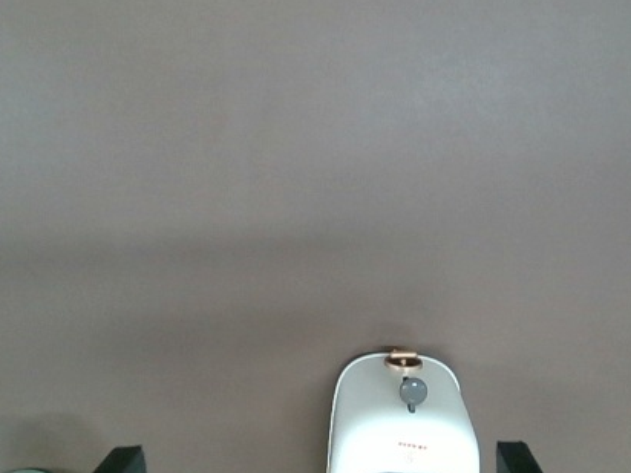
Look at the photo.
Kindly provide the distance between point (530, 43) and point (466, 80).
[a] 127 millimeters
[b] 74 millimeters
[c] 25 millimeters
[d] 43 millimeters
b
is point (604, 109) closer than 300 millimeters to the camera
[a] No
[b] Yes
a
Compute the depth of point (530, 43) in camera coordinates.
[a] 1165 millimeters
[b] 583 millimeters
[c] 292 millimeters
b
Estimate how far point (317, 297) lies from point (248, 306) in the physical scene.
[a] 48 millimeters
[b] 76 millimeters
b
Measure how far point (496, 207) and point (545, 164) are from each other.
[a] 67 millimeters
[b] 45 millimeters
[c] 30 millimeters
a
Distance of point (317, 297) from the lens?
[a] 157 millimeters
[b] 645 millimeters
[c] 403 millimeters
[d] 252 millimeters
b
